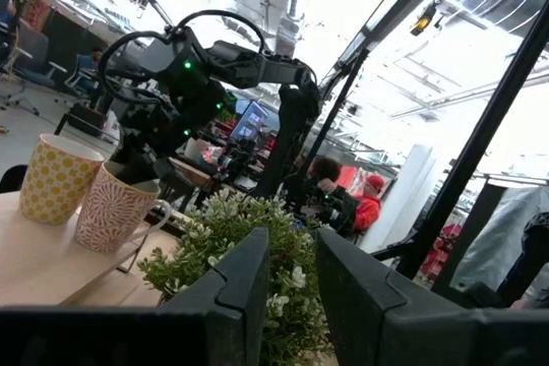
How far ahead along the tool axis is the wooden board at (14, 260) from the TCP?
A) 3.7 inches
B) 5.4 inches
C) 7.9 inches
C
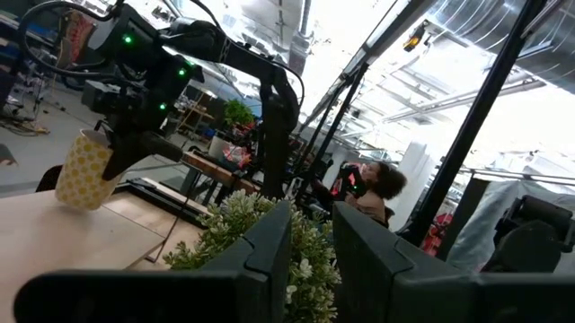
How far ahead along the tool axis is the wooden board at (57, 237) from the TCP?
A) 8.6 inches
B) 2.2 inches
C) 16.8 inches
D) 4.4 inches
A
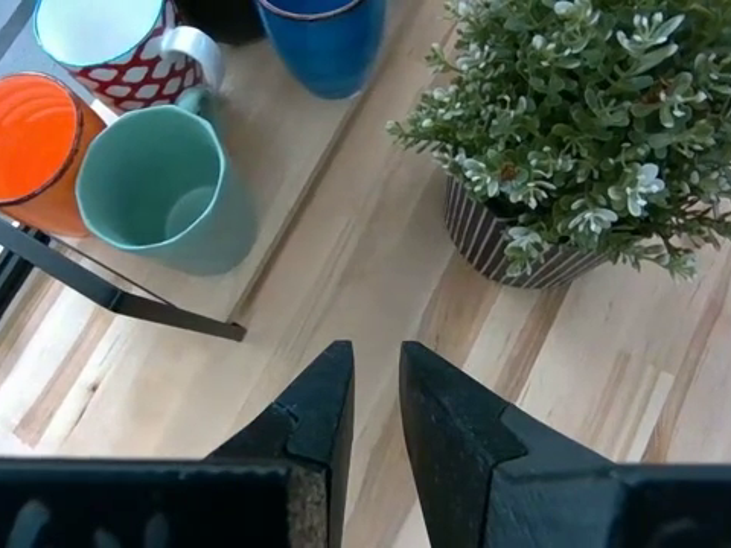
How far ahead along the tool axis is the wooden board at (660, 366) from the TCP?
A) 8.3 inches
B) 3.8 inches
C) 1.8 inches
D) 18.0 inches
A
